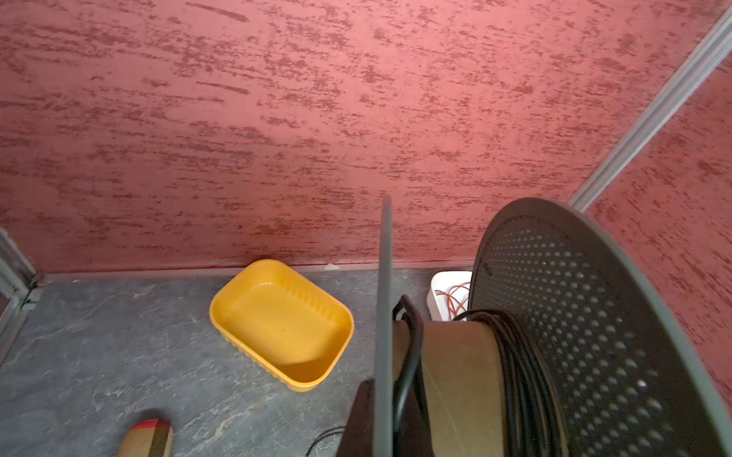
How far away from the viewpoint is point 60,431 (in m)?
0.456

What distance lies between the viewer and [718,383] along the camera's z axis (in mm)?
539

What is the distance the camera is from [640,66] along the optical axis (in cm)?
54.0

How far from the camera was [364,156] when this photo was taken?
21.72 inches

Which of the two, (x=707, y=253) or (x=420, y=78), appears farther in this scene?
(x=707, y=253)

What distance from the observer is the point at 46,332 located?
53.1cm

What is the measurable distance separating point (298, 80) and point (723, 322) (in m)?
0.853

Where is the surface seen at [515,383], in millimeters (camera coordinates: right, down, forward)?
(54, 52, 106)

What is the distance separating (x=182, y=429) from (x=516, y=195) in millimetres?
785

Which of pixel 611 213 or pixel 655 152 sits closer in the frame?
pixel 655 152

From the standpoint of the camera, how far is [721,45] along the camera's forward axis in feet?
1.702

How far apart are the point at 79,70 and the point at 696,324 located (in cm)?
108.6

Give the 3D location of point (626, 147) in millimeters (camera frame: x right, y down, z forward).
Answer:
(610, -178, 670)

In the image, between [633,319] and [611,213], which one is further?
[611,213]

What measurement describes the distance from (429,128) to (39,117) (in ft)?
1.820

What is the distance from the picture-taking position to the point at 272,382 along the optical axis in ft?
1.815

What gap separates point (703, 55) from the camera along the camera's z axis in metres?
0.537

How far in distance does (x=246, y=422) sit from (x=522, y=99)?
702 mm

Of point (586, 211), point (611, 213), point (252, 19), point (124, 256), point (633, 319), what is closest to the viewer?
point (633, 319)

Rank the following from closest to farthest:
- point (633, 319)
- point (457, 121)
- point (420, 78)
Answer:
point (633, 319)
point (420, 78)
point (457, 121)

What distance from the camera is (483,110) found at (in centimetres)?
53.2

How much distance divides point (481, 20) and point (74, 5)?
0.492 metres

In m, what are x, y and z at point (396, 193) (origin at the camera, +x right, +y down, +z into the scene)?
(0.065, -0.070, 0.633)
